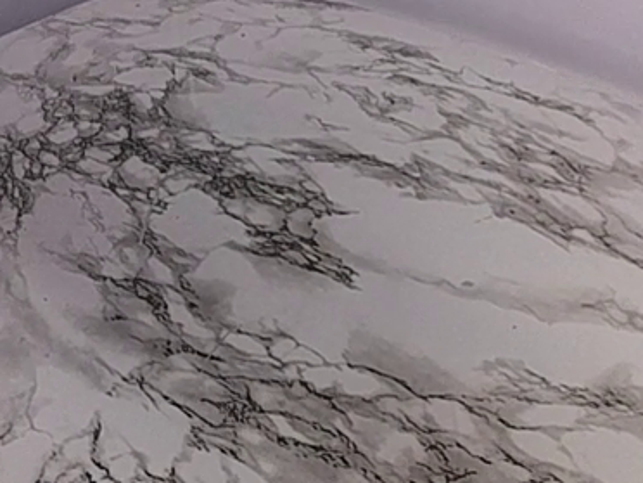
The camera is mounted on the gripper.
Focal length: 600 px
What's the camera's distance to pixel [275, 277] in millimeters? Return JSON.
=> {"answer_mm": 291}
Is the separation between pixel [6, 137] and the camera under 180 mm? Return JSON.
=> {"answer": false}
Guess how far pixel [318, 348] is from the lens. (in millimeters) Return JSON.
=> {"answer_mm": 258}
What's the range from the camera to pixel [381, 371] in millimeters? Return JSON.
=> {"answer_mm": 248}
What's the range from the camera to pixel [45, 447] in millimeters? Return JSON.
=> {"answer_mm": 216}
